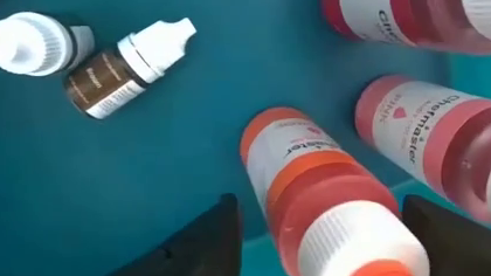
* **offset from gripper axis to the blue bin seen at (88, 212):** Left: 10cm and down: 3cm.
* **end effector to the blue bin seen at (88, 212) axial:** 5cm.
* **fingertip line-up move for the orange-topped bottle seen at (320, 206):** Left: 0cm and up: 1cm.
